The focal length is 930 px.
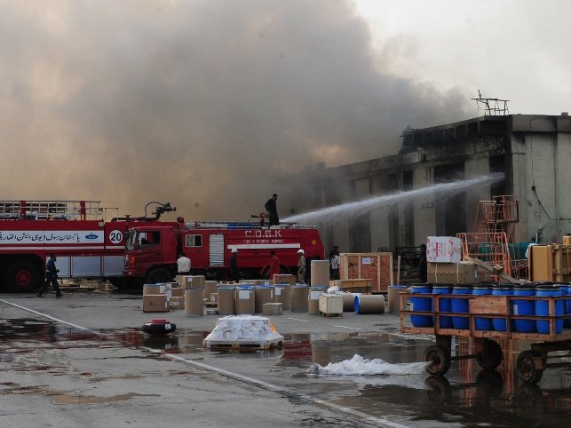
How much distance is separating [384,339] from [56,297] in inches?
694

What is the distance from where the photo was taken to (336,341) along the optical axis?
56.6ft

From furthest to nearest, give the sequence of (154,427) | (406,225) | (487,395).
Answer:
(406,225) > (487,395) > (154,427)

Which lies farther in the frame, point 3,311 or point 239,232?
point 239,232

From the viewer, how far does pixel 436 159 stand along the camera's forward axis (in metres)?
41.5

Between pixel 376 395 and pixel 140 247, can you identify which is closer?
pixel 376 395

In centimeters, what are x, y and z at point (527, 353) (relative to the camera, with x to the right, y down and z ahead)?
(309, 178, 1178)

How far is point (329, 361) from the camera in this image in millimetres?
14421

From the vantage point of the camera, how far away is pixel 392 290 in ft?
76.5

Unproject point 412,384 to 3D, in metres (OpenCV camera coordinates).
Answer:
(1.64, 2.20, 12.03)

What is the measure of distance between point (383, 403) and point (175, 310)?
604 inches

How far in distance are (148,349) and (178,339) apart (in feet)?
5.36

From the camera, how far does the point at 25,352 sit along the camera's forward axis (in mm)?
15960

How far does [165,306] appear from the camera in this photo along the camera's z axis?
2470 centimetres

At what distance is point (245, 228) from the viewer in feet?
119

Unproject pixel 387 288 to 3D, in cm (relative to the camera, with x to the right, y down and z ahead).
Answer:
(279, 202, 2539)

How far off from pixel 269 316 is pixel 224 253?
44.2 feet

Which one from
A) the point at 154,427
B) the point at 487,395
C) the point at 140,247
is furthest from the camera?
the point at 140,247

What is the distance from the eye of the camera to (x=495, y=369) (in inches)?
508

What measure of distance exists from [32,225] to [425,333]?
24701 mm

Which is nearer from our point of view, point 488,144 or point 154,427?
point 154,427

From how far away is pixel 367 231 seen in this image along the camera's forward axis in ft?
160

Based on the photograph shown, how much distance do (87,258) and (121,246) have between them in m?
1.34
